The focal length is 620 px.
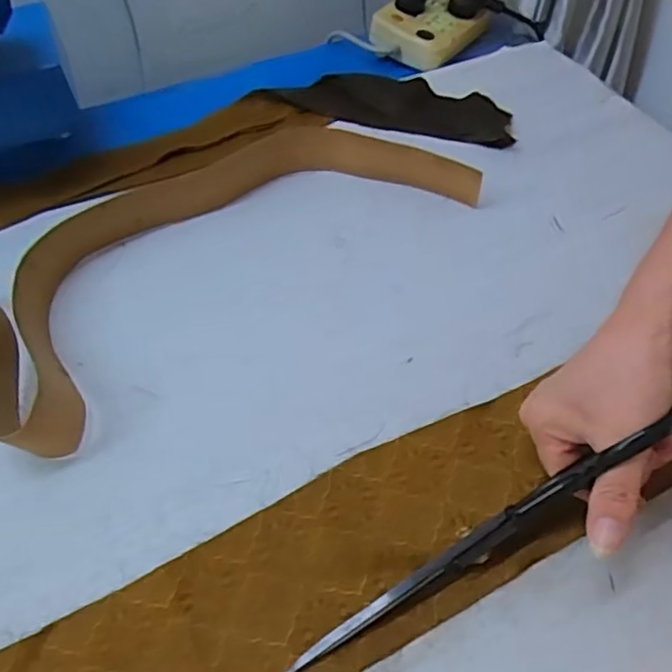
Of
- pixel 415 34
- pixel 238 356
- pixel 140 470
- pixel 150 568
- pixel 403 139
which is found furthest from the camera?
pixel 415 34

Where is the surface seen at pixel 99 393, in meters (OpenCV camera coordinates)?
(-0.177, 0.043, 0.463)

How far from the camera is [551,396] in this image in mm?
366

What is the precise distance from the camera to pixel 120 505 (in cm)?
40.5

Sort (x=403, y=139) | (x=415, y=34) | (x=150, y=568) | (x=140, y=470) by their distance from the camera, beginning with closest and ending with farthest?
(x=150, y=568) → (x=140, y=470) → (x=403, y=139) → (x=415, y=34)

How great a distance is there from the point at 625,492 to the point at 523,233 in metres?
0.29

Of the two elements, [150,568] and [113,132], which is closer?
[150,568]

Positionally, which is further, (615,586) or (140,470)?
(140,470)

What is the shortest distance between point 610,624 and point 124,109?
2.259ft

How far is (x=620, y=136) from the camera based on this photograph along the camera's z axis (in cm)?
64.7

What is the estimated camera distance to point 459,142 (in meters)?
0.64

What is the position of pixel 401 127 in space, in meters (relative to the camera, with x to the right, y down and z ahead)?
(0.069, -0.219, 0.653)

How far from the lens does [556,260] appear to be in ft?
1.79

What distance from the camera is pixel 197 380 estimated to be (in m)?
0.47

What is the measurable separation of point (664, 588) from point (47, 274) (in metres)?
0.49

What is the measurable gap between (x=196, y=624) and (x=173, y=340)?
215 millimetres

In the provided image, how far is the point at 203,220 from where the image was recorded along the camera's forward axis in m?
0.57

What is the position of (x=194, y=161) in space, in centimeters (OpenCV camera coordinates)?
(-14.5, -17.9, 63.4)

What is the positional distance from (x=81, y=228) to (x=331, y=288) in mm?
214

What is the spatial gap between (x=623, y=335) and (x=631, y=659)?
185mm

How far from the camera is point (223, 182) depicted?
568 millimetres

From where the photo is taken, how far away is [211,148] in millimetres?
645
